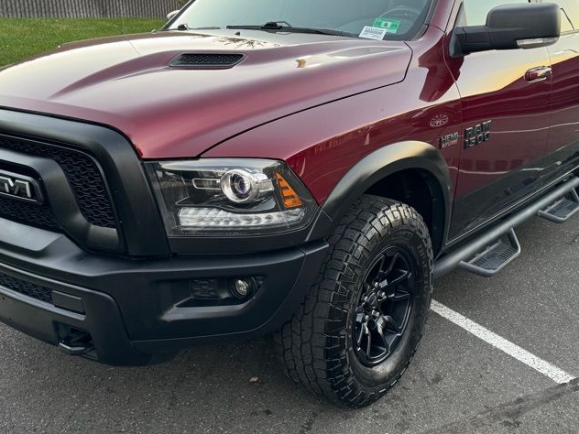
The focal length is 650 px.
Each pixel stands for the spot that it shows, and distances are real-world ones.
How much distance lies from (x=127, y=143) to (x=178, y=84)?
364 millimetres

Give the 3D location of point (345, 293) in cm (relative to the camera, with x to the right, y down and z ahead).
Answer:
(20, 27, 233)

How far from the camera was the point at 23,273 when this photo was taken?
2.17 meters

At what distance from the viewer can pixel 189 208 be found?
79.3 inches

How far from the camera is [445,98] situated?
9.10 ft

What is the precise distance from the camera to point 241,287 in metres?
2.12

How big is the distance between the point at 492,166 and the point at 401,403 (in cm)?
125

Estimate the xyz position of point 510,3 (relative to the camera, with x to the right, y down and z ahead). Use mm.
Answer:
(1223, -1183, 3573)

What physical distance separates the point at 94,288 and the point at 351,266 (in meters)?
0.88

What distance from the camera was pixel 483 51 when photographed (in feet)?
9.91

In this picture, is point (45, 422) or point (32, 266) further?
point (45, 422)

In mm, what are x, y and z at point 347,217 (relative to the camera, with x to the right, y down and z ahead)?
(215, 1, 2410)

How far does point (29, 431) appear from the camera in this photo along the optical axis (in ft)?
8.44

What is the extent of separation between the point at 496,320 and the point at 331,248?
5.18 feet

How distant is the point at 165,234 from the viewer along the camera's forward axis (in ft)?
6.58

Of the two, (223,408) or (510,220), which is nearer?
(223,408)

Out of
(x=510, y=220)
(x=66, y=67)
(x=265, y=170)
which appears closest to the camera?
(x=265, y=170)

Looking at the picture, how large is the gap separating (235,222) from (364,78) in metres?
0.82

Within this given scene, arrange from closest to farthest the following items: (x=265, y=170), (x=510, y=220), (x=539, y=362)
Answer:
1. (x=265, y=170)
2. (x=539, y=362)
3. (x=510, y=220)

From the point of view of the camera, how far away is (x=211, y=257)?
207 centimetres

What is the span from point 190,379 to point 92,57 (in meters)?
1.44

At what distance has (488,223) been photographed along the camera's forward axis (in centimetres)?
352

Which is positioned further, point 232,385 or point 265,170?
point 232,385
